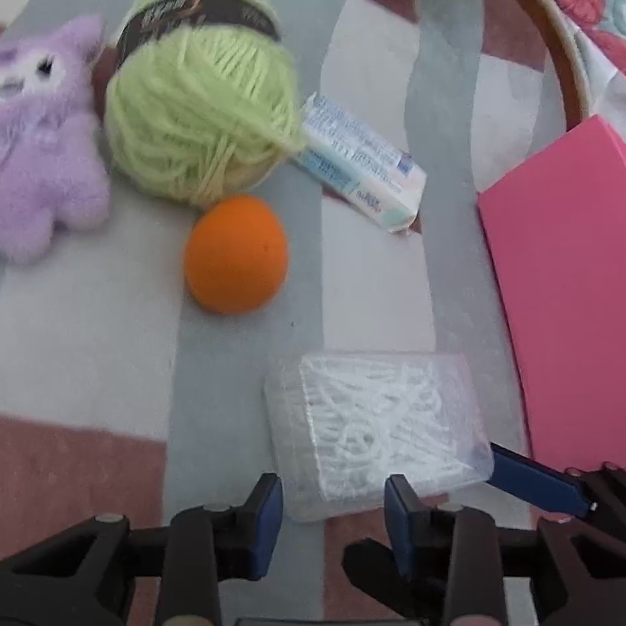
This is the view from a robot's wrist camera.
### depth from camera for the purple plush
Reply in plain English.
The camera is 13.2 centimeters from the purple plush.

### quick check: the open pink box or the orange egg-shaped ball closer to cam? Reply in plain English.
The orange egg-shaped ball is the nearer one.

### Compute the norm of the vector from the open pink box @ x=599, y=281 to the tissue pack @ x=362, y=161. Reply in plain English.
Roughly 14.3 centimeters.

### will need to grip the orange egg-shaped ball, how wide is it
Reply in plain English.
Close to 3.9 centimeters.

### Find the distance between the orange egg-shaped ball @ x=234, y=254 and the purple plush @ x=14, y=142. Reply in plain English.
My estimate is 9.2 centimeters.

